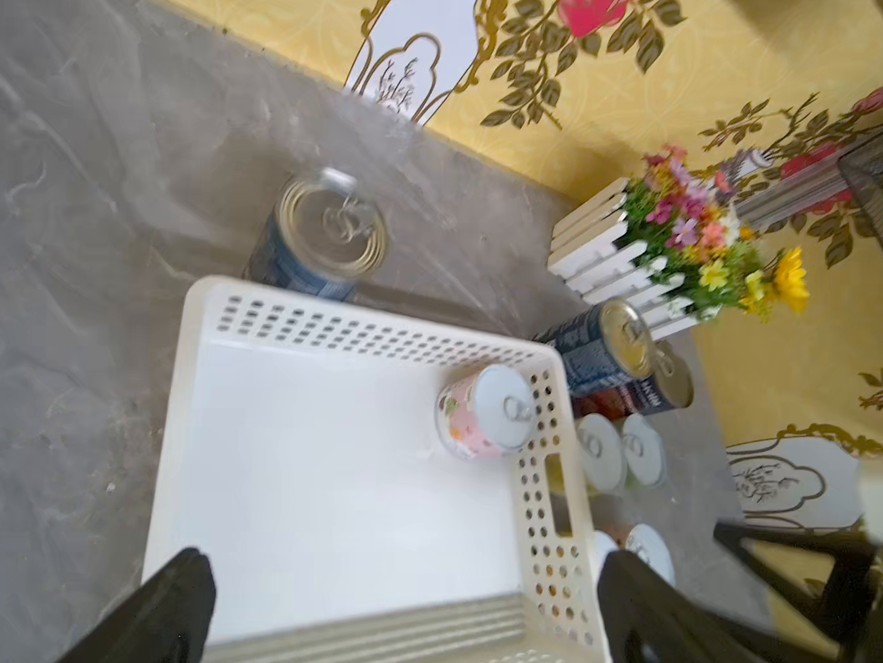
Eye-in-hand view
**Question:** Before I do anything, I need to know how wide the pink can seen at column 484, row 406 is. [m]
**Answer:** 0.094 m

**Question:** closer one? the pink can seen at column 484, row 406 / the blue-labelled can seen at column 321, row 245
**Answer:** The blue-labelled can

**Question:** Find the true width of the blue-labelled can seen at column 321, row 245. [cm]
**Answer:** 8.2 cm

